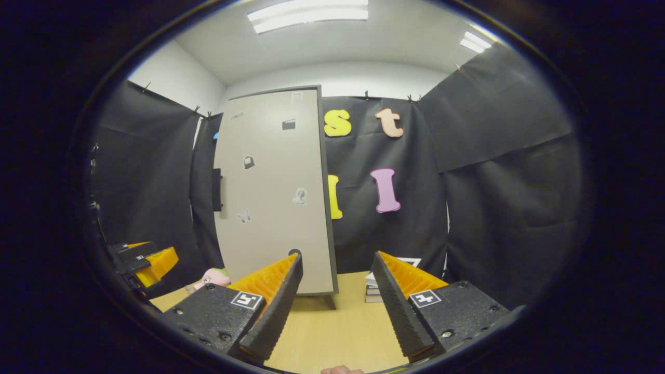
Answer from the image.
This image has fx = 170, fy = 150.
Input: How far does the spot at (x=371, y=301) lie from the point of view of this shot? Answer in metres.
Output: 0.53 m.
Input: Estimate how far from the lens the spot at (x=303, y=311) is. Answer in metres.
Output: 0.49 m.
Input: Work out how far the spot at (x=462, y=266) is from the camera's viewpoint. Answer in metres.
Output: 0.72 m.
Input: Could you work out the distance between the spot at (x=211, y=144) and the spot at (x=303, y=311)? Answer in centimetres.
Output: 125 cm.
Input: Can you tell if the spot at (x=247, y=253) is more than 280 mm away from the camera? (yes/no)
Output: Yes.
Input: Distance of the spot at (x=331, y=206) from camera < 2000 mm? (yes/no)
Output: Yes.
